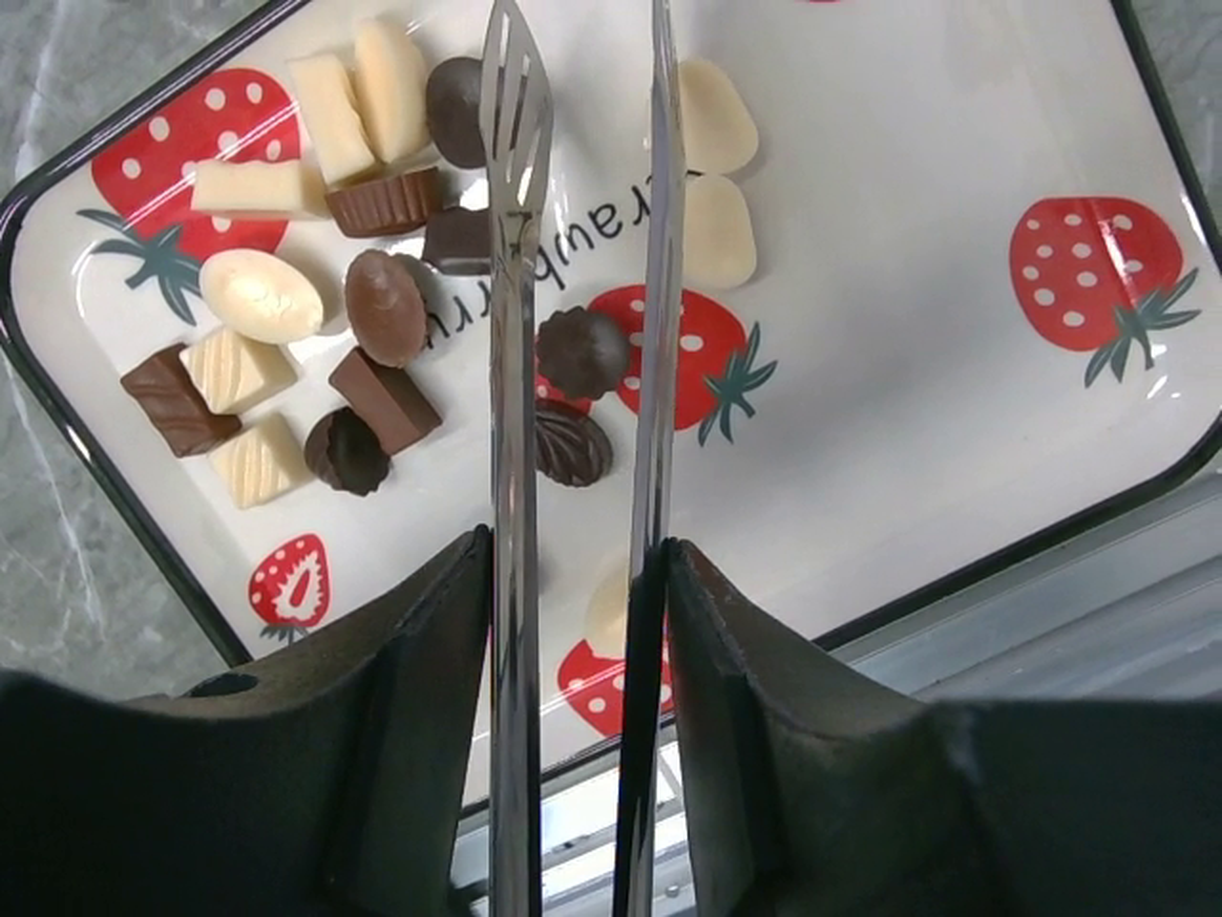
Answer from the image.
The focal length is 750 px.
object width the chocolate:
0.024 meters
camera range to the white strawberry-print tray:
0.231 meters
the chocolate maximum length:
0.038 meters
